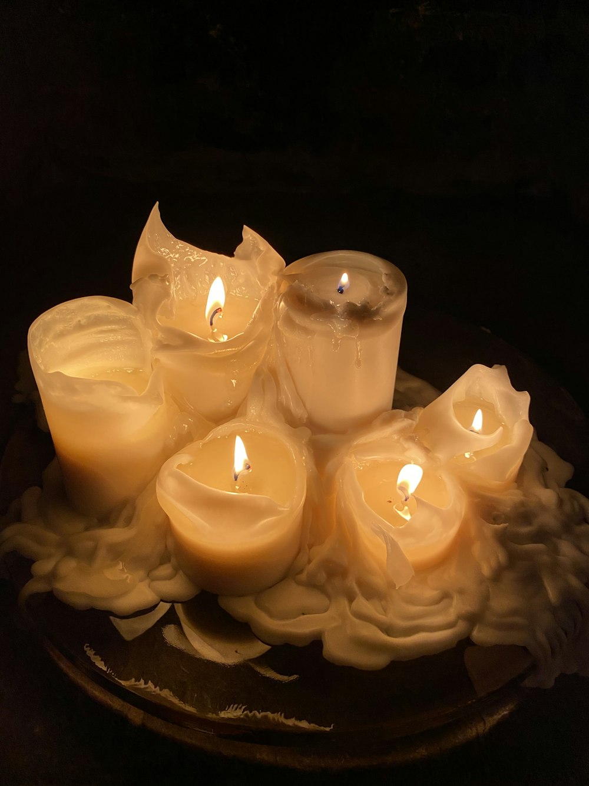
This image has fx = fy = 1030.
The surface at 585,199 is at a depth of 67.0 centimeters.
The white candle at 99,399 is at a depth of 50.5 centimeters.
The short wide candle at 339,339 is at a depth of 50.6 centimeters.
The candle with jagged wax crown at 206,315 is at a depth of 56.3 centimeters.
